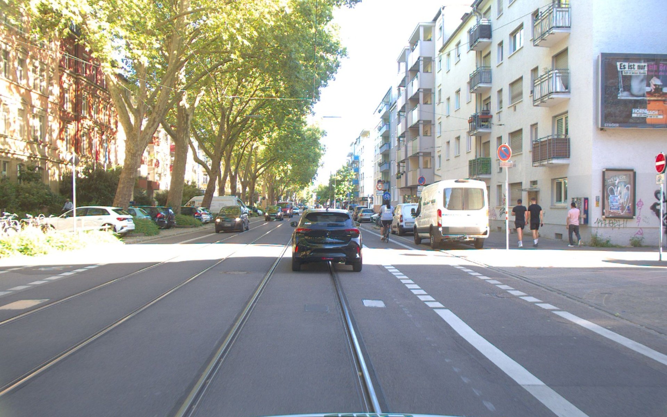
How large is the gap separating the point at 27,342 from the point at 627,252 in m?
18.9

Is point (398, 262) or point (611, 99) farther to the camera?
point (611, 99)

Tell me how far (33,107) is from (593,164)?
37485 mm

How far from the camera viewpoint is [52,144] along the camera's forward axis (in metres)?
45.6

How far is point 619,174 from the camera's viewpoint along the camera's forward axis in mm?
22364

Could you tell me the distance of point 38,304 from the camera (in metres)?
8.87

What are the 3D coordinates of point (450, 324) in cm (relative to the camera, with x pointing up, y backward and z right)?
(-157, -775, 154)

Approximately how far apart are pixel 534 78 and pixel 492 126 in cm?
637

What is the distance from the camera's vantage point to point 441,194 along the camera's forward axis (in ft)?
69.4

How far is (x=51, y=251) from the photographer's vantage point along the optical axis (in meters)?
17.9

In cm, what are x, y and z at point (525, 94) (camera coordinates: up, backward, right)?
(553, -2948, 981)

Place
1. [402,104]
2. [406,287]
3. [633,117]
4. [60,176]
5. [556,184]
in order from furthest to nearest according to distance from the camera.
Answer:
[402,104]
[60,176]
[556,184]
[633,117]
[406,287]

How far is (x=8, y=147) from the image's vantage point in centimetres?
3743

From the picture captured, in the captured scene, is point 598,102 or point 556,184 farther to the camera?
point 556,184

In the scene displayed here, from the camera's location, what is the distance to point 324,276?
12.3 meters

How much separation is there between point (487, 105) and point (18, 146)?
105 ft

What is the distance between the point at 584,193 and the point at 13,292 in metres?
20.6

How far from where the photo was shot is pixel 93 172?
151 ft

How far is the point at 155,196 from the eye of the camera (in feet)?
246

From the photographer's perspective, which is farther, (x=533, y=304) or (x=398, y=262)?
(x=398, y=262)

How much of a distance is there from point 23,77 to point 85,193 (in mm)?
10170

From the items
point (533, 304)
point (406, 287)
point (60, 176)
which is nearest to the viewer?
point (533, 304)

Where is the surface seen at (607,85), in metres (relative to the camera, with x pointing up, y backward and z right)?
(4.46, -21.95, 10.50)
